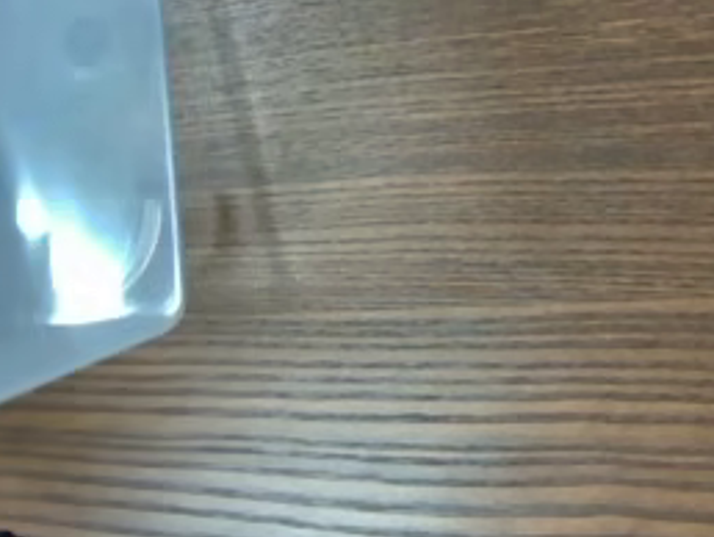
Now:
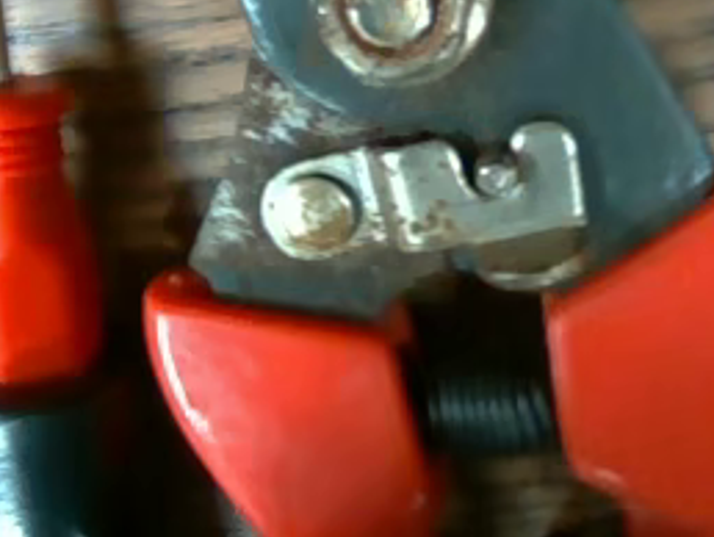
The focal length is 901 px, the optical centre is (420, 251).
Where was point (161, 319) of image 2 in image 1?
out of view
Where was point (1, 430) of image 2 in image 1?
out of view
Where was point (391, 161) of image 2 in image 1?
out of view
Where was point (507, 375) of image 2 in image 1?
out of view
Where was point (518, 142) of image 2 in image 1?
out of view
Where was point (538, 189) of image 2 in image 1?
out of view
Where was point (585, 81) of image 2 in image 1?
out of view
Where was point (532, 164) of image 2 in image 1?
out of view
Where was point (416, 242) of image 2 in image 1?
out of view
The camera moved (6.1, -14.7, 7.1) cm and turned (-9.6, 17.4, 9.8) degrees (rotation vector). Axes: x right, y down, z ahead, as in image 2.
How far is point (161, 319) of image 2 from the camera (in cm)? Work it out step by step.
In image 1: out of view, so can't triangulate
Depth ≈ 7.2 cm
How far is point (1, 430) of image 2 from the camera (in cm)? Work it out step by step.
In image 1: out of view, so can't triangulate
Depth ≈ 7.0 cm
